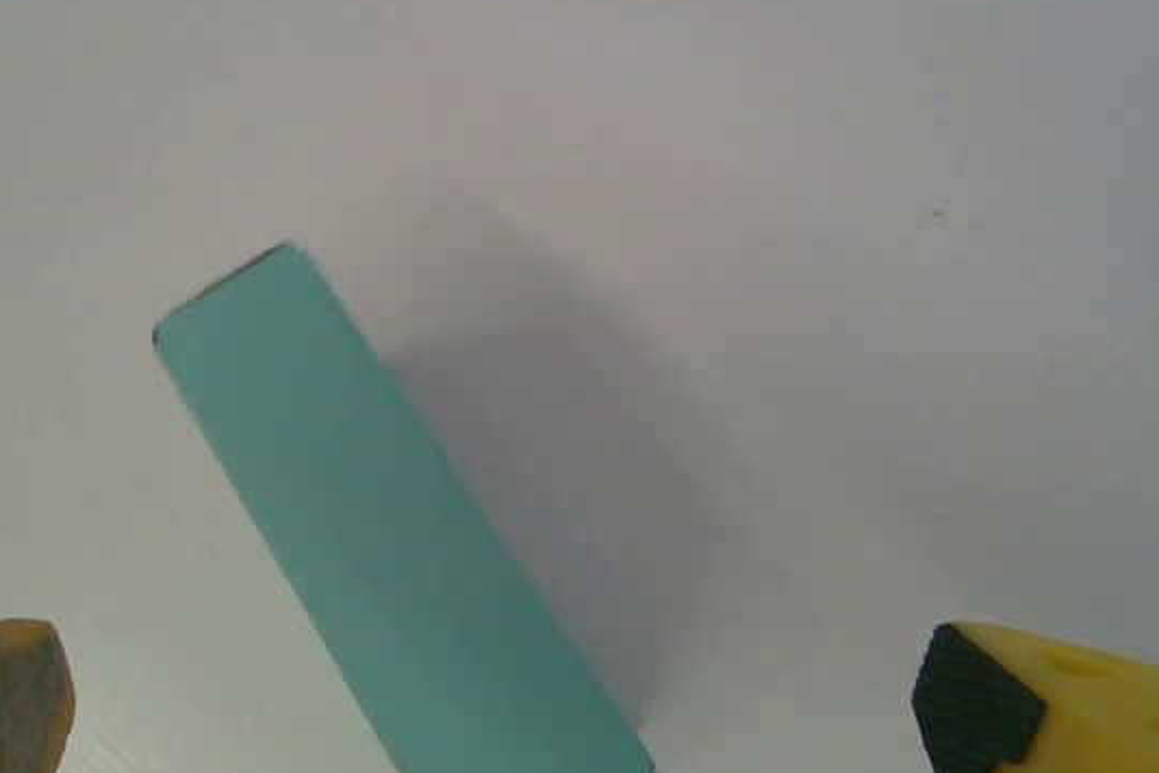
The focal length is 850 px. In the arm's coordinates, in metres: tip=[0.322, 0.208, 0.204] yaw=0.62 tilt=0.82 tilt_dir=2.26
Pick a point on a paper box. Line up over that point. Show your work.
Paper box: at (406, 569)
Where the gripper would land: (522, 672)
Gap right in the picture ≈ -0.024 m
Gap up in the picture ≈ 0.021 m
Picture right, in the arm's axes = (cos(yaw), sin(yaw)) = (cos(0.62), sin(0.62)) = (0.814, 0.581)
Picture up, in the arm's axes = (-sin(yaw), cos(yaw)) = (-0.581, 0.814)
Move = gap right × picture right + gap up × picture up = -0.024 × (0.814, 0.581) + 0.021 × (-0.581, 0.814) = (-0.032, 0.003) m
Target = tip + move = (0.322, 0.208) + (-0.032, 0.003) = (0.290, 0.211) m
Distance to move = √((-0.032)² + 0.003²) = 0.032 m
Already lined up (within 0.02 m)? 0.032 ≥ 0.02, so no
